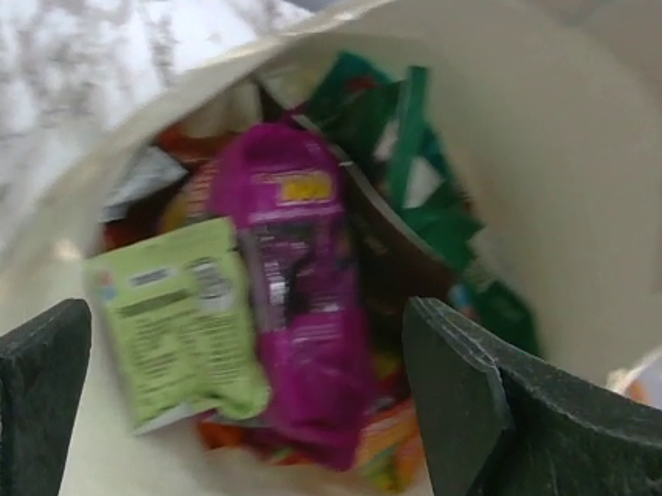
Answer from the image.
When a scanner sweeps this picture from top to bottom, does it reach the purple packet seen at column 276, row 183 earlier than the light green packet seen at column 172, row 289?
yes

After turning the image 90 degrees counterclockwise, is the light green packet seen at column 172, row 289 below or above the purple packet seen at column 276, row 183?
below

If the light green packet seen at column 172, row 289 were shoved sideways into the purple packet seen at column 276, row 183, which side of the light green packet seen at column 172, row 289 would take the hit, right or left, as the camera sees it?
right

